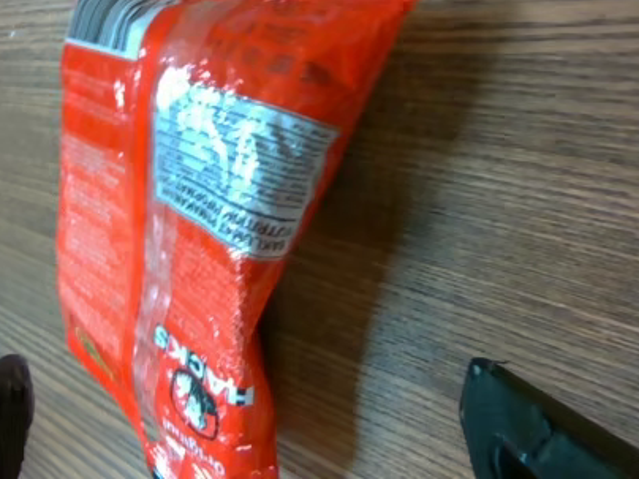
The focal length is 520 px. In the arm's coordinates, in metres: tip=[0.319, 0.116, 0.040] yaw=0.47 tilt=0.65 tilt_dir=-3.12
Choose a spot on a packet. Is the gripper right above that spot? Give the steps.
Packet: at (222, 67)
Where the gripper would land: (361, 295)
Gap right in the picture ≈ -0.013 m
Gap up in the picture ≈ 0.058 m
Picture right, in the arm's axes = (cos(yaw), sin(yaw)) = (cos(0.47), sin(0.47)) = (0.892, 0.453)
Picture up, in the arm's axes = (-sin(yaw), cos(yaw)) = (-0.453, 0.892)
Move = gap right × picture right + gap up × picture up = -0.013 × (0.892, 0.453) + 0.058 × (-0.453, 0.892) = (-0.038, 0.046) m
Target = tip + move = (0.319, 0.116) + (-0.038, 0.046) = (0.281, 0.162) m
Distance to move = √((-0.038)² + 0.046²) = 0.060 m
Lined up (within 0.02 m)? 0.060 ≥ 0.02, so no
